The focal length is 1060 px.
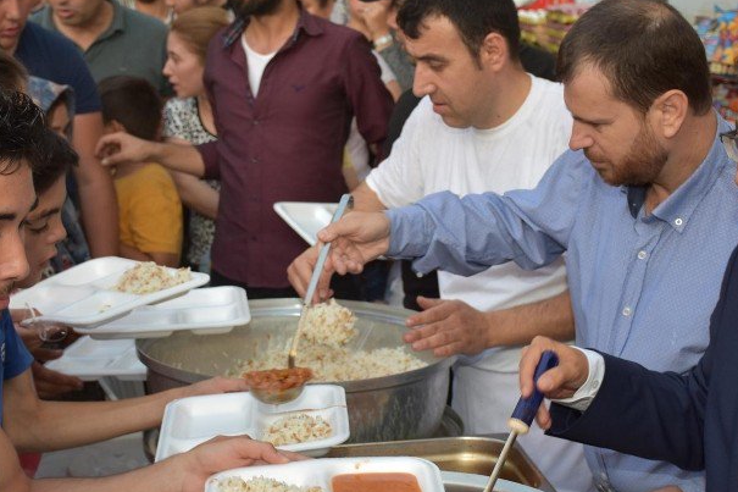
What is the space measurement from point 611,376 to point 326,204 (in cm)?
163

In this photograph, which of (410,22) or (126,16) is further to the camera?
(126,16)

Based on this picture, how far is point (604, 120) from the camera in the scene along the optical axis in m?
2.25

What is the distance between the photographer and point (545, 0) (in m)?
8.16

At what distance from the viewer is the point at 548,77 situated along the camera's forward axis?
141 inches

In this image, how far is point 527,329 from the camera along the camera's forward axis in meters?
2.76

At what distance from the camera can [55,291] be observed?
2.96m

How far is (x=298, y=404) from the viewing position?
7.44 feet

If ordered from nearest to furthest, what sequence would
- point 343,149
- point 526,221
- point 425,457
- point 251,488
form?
point 251,488 < point 425,457 < point 526,221 < point 343,149

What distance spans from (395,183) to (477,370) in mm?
700

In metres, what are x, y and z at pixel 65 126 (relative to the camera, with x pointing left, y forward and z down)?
(1.05, 3.65, -0.41)

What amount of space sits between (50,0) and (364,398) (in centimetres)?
352

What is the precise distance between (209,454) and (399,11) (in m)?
1.61

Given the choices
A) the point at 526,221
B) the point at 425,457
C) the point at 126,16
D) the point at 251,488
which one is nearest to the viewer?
the point at 251,488

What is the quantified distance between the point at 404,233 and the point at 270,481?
3.30 feet

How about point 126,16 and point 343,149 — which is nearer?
point 343,149

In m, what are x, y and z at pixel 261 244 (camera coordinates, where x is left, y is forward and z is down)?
(0.41, 4.04, -0.01)

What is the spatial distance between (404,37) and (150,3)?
4.08 metres

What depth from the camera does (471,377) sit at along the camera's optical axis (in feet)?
9.86

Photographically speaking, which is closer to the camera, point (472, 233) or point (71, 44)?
point (472, 233)

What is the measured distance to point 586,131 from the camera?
2.30 metres

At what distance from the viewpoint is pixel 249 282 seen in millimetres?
4080

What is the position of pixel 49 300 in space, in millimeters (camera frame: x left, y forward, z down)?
(872, 2901, 149)
